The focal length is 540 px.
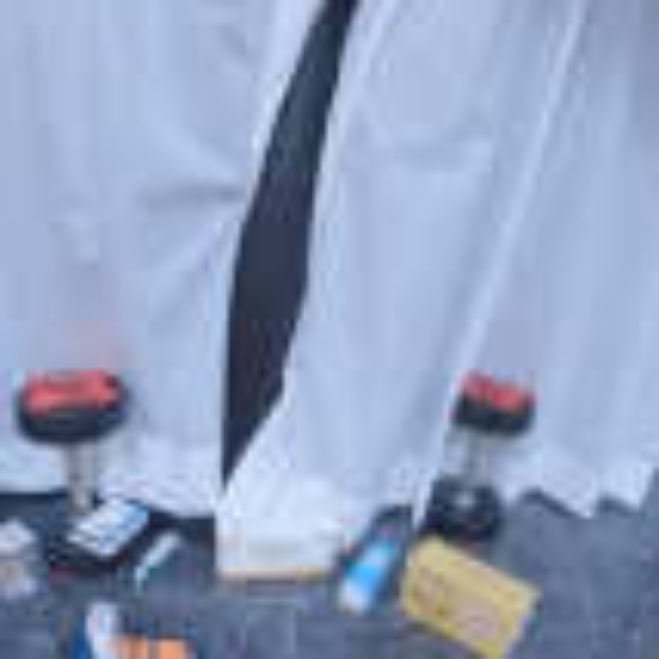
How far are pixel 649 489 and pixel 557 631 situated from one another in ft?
2.29

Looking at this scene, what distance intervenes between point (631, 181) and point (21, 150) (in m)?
0.94

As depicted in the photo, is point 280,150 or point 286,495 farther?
point 286,495

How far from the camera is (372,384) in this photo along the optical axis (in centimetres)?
72.1

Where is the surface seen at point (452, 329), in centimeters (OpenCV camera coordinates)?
(17.4, -0.4, 76.1)

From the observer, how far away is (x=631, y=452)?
1014mm

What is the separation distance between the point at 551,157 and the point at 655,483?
0.94m

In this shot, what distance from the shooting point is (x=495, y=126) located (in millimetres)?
629

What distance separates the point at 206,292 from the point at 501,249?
1.326 feet

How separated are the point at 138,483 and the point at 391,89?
0.66 meters

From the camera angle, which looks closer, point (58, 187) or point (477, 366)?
point (58, 187)

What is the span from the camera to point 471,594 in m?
0.61

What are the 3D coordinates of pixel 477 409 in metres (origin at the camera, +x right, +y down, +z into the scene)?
(0.231, 0.121, 0.817)

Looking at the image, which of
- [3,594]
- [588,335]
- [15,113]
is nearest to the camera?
[15,113]

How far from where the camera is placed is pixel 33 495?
0.84 metres

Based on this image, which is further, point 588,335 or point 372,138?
point 588,335

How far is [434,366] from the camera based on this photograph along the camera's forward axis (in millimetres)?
774

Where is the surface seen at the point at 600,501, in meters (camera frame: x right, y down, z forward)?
(0.615, 0.369, 1.068)

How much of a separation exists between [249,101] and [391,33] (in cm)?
18.7

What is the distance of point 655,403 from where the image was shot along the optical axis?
0.98 meters

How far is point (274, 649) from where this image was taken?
0.59 meters

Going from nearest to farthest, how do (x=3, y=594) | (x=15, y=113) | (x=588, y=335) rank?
(x=15, y=113) < (x=3, y=594) < (x=588, y=335)

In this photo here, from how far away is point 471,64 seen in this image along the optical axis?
591 millimetres
